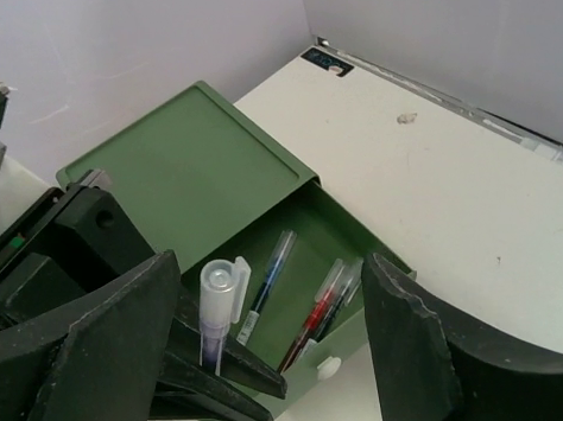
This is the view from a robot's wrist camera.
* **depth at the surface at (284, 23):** 85.3 centimeters.
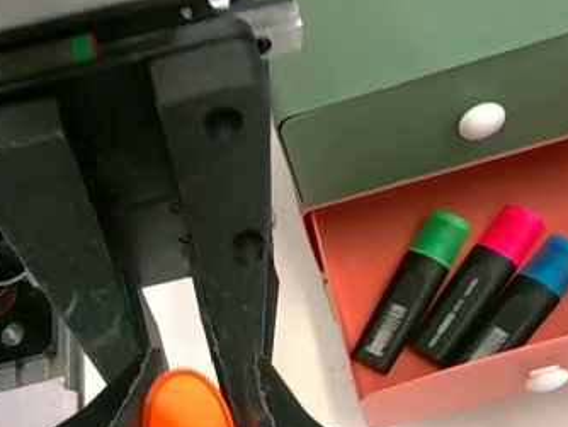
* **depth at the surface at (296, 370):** 46.9 centimeters.
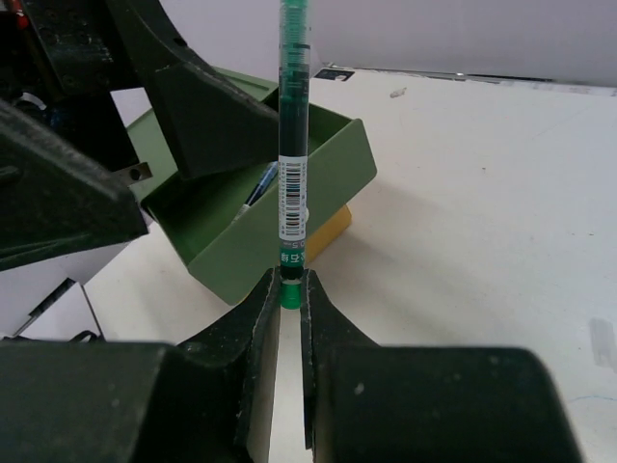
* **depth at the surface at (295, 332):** 45.6 centimeters.
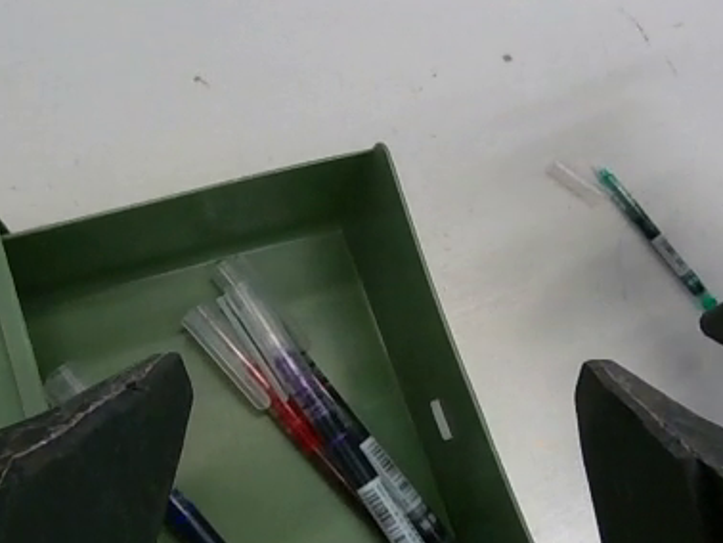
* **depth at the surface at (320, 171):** 25.4 centimeters.
